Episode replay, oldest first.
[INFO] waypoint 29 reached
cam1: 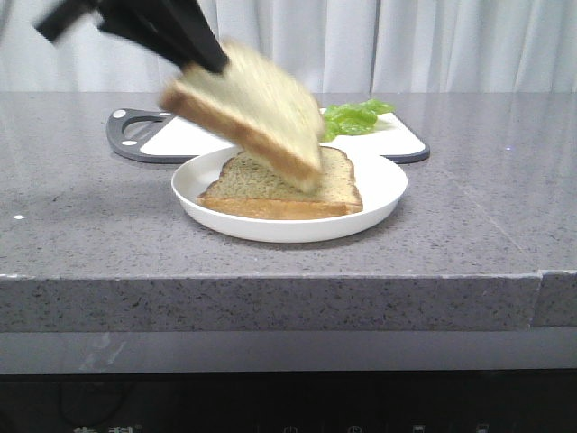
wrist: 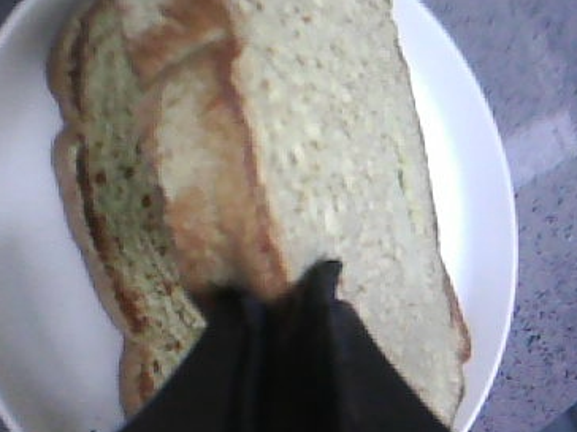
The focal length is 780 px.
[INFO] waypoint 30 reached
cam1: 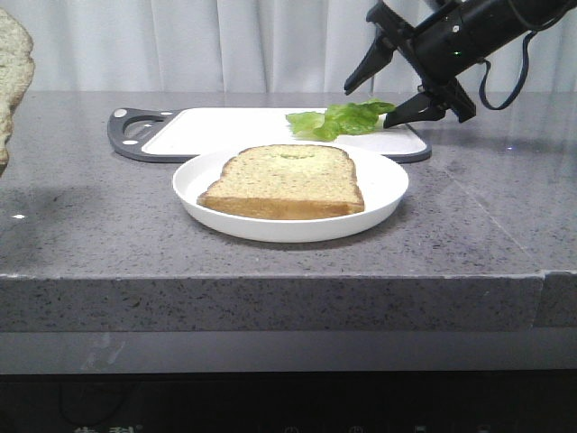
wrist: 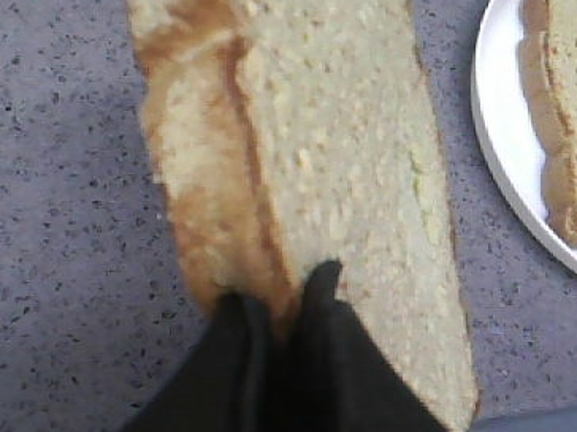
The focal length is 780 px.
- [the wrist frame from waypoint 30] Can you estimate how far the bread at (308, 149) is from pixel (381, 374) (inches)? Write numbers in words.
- Two inches.
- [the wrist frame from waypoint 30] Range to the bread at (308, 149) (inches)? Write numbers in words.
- Five inches.
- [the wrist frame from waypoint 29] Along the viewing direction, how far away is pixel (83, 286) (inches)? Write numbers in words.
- Eight inches.
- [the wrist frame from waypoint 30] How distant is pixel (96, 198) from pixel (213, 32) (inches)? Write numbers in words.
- Seven inches.
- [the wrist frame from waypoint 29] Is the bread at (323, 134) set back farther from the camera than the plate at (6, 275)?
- No.
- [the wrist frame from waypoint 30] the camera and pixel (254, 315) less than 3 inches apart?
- No.
